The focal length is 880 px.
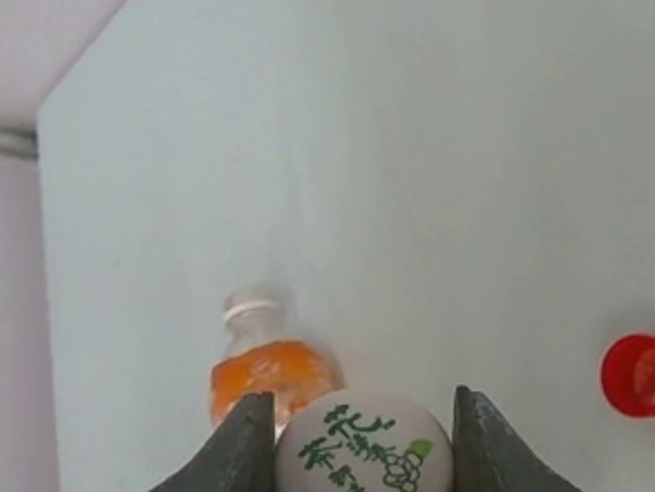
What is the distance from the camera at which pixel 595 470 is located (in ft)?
1.13

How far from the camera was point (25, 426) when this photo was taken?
0.79 metres

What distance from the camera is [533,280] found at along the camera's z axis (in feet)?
1.26

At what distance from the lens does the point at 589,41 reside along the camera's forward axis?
0.38 meters

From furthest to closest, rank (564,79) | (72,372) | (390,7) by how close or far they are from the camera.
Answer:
(72,372), (390,7), (564,79)

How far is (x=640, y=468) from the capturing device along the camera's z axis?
0.33 m

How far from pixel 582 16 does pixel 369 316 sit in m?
0.18

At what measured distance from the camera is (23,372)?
2.671ft

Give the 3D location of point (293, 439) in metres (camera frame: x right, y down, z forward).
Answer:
(-0.005, 0.030, 0.134)

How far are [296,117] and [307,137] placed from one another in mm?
19

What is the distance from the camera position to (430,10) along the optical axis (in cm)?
46.4

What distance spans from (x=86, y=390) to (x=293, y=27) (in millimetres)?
352

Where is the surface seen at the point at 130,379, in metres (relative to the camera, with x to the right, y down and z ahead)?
(-0.148, 0.101, 0.664)

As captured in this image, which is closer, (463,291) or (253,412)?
(253,412)

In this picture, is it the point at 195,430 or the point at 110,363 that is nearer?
the point at 195,430

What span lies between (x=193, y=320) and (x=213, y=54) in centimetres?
18.8

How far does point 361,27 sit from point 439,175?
11.7cm

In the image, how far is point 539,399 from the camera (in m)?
0.37

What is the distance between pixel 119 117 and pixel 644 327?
518 millimetres

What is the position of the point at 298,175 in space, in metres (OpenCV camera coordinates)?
(-0.017, -0.041, 0.533)

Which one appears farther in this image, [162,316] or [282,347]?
[162,316]

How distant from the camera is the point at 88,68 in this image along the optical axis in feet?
2.64

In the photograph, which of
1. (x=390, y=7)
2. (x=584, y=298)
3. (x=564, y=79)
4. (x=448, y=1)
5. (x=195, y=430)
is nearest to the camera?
(x=584, y=298)
